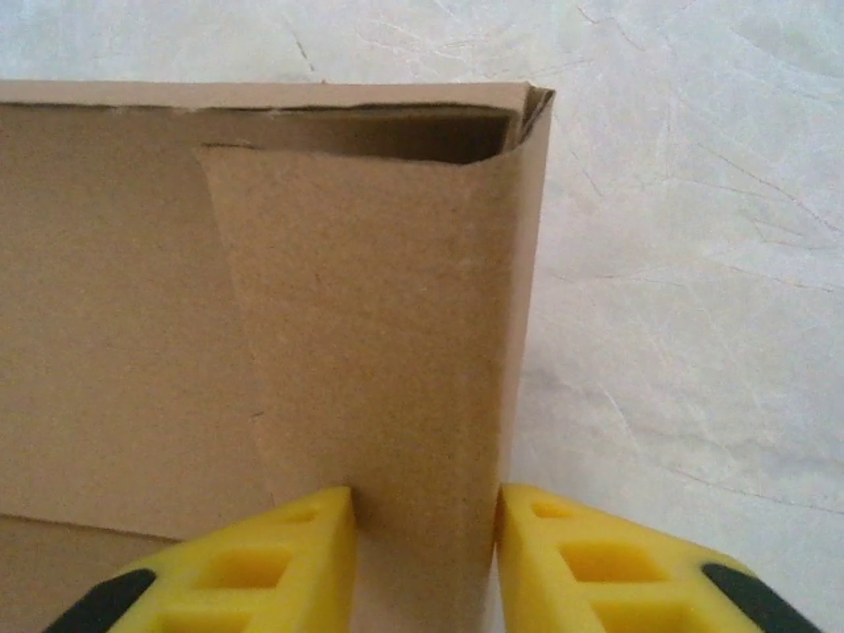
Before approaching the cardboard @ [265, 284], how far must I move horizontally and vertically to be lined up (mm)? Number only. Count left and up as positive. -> [+24, +42]
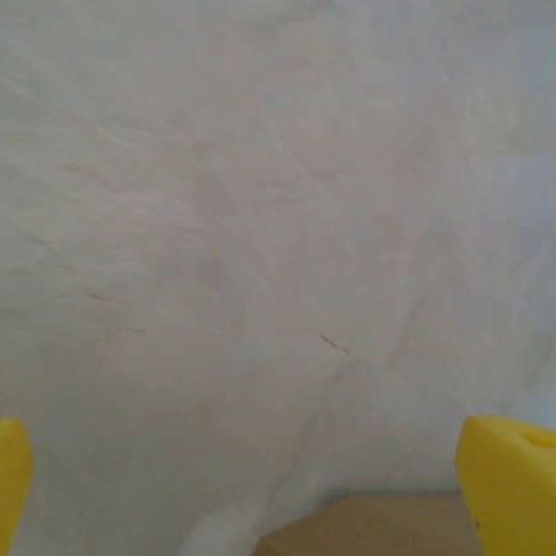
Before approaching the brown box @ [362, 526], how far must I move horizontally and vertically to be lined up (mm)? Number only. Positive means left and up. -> [-42, -86]
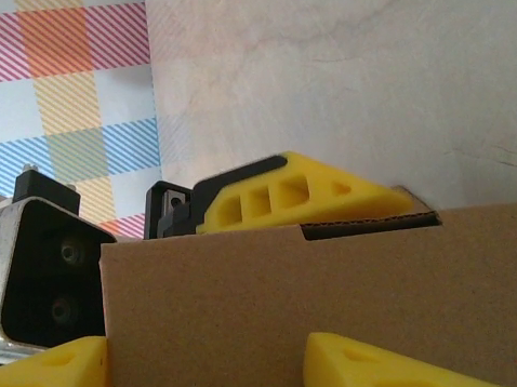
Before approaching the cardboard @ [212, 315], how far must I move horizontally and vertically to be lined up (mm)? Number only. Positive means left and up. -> [-1, +5]
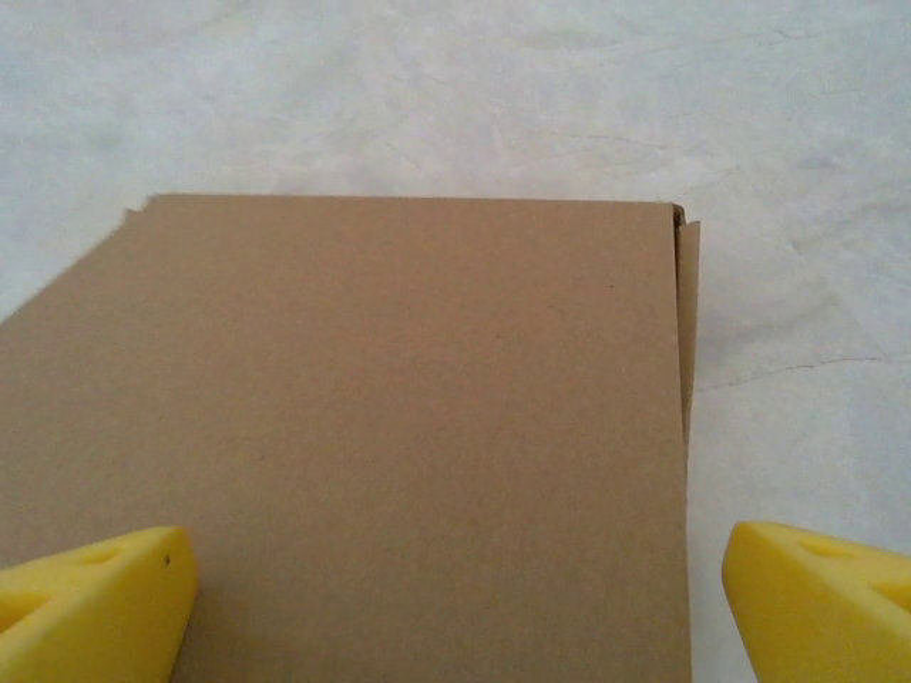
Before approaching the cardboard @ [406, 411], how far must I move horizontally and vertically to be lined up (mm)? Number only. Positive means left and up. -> [+11, +4]
